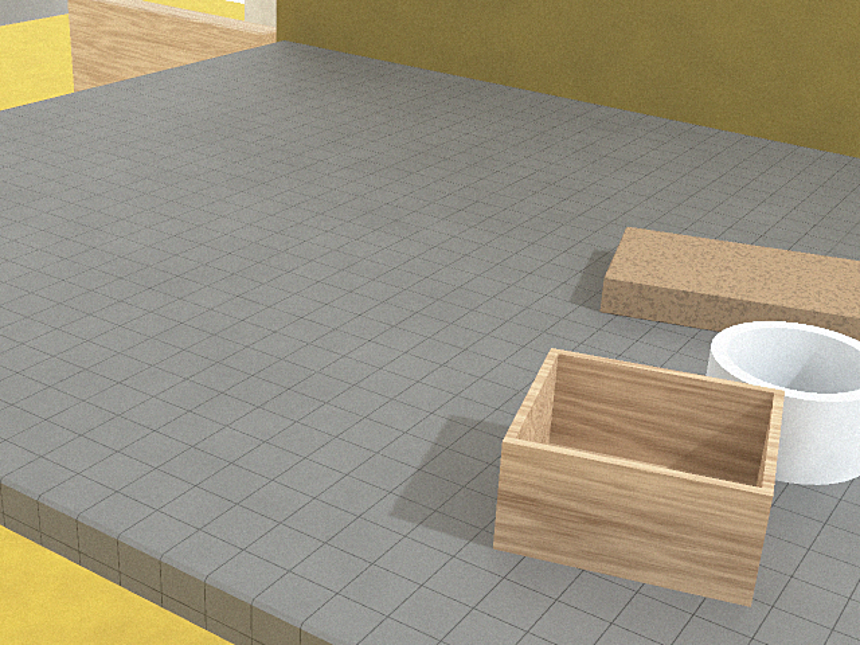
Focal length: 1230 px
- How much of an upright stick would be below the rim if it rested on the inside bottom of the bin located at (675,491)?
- 0.052 meters
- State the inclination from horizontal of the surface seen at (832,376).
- 90°
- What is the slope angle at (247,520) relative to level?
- 0°
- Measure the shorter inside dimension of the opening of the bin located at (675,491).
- 0.090 meters
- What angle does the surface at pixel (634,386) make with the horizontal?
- 90°
